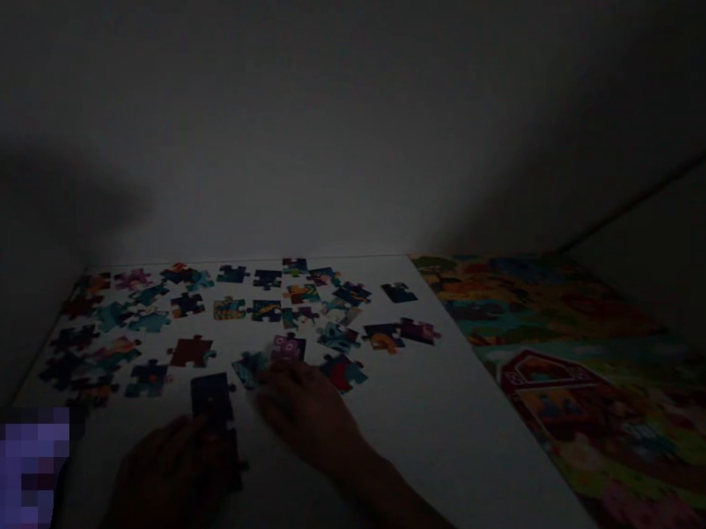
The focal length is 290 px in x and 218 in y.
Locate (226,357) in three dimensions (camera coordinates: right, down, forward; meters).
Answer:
(-0.165, 0.164, 0.354)

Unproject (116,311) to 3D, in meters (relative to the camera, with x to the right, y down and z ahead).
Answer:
(-0.350, 0.097, 0.358)

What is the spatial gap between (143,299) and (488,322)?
0.535 meters

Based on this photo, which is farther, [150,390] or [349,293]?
[349,293]

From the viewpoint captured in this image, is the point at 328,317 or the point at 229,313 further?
the point at 328,317

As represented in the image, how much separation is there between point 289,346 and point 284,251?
230 millimetres

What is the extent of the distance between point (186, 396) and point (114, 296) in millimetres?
237

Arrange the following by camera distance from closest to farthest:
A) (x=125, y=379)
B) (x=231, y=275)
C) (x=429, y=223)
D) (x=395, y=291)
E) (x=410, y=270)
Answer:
1. (x=125, y=379)
2. (x=231, y=275)
3. (x=395, y=291)
4. (x=410, y=270)
5. (x=429, y=223)

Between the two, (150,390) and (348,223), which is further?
(348,223)

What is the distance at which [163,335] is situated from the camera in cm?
35.1

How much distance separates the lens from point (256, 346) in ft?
1.236

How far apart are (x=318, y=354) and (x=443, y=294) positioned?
10.14 inches

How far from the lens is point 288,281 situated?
1.582 ft

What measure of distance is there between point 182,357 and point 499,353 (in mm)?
432

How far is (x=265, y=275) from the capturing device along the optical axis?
47.9 cm

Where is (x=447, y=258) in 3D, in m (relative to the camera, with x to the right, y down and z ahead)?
(0.170, -0.016, 0.623)

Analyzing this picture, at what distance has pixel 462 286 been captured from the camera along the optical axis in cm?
56.9

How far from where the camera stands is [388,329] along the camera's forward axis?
458 millimetres

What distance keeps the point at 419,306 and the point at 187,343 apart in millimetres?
361

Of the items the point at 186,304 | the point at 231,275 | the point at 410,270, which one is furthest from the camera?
the point at 410,270

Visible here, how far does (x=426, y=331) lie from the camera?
47.1cm

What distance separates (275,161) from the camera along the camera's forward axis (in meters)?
0.526

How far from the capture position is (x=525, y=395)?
433mm
